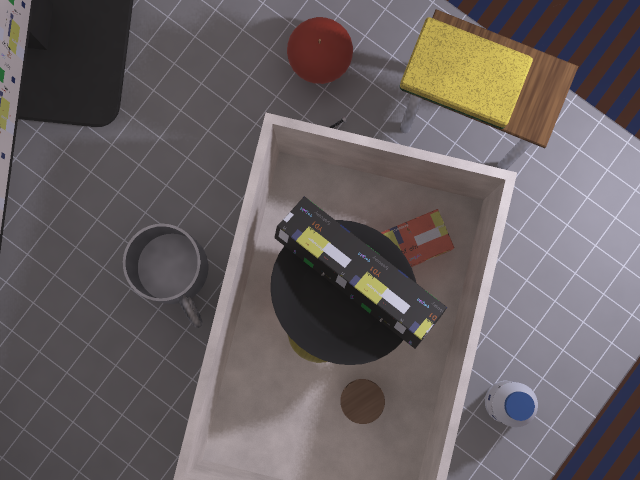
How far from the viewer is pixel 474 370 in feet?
4.285

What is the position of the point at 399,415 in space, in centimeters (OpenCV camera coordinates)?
(9.0, 19.8, 129.9)

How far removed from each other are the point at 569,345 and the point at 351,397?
256 mm

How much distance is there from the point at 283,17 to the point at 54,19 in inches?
10.45

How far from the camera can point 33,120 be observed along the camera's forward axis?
1332 mm

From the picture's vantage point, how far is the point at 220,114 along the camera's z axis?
1335mm

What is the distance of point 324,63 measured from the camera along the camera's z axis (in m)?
1.275

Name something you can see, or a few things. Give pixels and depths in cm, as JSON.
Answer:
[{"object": "mug", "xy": [167, 267], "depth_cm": 131.5}, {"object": "box", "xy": [359, 272], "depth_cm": 115.7}]

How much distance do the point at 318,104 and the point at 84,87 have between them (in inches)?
10.65

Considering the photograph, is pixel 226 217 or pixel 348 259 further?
pixel 226 217

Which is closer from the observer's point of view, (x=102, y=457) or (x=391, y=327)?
(x=391, y=327)

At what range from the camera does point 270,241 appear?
1318 millimetres

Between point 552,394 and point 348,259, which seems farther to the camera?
point 552,394

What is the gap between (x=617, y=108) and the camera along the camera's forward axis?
2214mm

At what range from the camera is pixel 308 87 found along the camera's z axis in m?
1.337

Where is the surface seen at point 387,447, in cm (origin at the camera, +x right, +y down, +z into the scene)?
(7.6, 23.3, 129.6)

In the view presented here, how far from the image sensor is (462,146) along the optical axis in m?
1.330

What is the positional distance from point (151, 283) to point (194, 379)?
0.120 m
